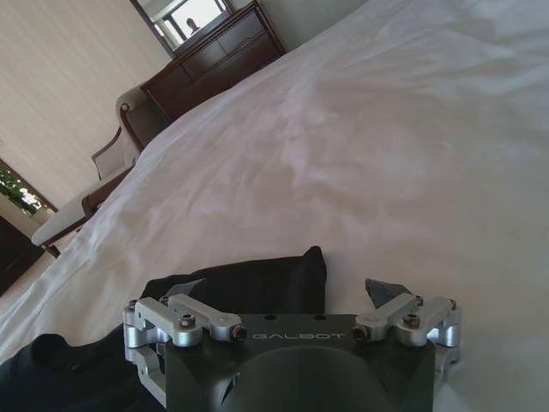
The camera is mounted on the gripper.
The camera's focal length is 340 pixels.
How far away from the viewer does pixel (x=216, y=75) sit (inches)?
Roughly 106.5 in.
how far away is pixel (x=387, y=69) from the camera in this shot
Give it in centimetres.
Approximately 45.2 cm.
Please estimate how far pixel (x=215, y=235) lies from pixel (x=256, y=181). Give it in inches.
Close to 3.6 in.
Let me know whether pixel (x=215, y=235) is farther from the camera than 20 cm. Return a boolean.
True
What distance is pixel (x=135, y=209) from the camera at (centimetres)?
Around 63.9 cm.
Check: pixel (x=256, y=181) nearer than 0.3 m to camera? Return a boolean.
False
